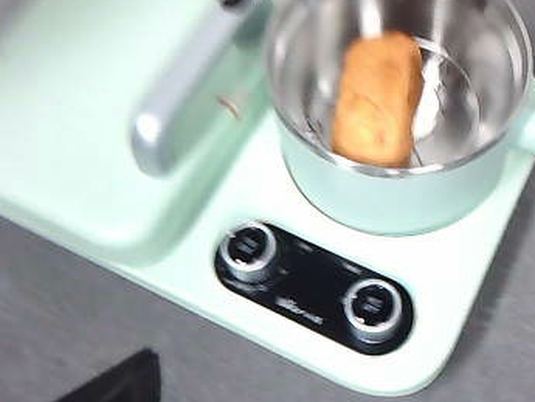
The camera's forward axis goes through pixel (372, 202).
Report the vector from the camera to the small steamer as three numbers in mm, with axes x right, y forward, z up.
15, 397, 4
What is the 3D position of the potato relative to the camera, given as x, y, z in mm with axes x right, y forward, z up?
3, 394, 58
